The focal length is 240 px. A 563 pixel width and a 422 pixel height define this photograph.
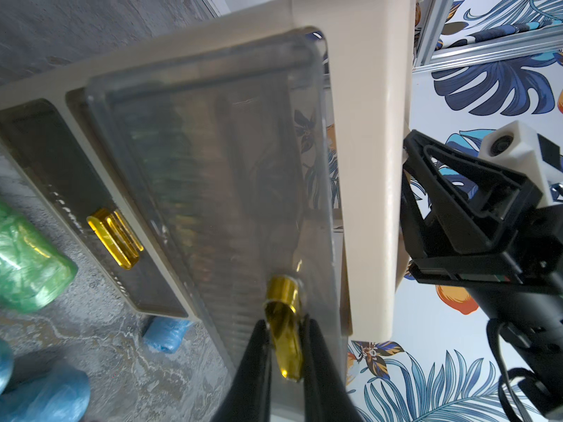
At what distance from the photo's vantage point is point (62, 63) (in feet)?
0.655

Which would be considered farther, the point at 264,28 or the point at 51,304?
the point at 51,304

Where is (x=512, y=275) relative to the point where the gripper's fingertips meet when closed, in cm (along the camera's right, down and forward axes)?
(13.2, -1.0, 3.8)

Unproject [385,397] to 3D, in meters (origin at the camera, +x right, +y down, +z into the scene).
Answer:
(0.222, 0.369, 0.510)

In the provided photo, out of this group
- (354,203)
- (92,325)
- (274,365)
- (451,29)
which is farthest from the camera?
(451,29)

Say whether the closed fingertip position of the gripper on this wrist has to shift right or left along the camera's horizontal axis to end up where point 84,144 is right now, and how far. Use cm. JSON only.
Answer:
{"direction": "left", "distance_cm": 9.1}

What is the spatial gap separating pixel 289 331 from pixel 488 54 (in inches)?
29.08

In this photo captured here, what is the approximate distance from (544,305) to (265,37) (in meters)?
0.214

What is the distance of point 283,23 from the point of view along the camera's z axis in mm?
62

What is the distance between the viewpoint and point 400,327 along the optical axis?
51.4 cm

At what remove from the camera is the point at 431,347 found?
1.613 feet

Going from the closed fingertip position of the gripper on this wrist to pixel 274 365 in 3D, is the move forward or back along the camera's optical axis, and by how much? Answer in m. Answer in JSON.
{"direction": "forward", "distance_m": 0.018}

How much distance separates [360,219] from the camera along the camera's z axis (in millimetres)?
93

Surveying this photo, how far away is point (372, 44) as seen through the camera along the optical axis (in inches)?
2.42

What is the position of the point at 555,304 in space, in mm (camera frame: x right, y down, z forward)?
(172, 54, 145)

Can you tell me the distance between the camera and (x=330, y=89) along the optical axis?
0.069 meters

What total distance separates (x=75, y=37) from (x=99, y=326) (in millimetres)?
248

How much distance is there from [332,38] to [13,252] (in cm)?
20.9

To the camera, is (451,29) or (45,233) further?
(451,29)

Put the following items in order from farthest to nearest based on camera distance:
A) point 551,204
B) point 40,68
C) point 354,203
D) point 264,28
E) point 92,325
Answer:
point 92,325, point 40,68, point 551,204, point 354,203, point 264,28

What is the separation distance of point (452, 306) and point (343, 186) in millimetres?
555

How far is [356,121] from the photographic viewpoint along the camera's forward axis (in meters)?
0.071

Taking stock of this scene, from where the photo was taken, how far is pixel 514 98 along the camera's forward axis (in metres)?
0.494

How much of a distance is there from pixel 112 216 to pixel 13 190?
9.1cm

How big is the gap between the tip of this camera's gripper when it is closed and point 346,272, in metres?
0.040

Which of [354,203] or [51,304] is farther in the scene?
[51,304]

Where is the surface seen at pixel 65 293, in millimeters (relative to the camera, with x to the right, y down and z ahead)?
(-179, 64, 204)
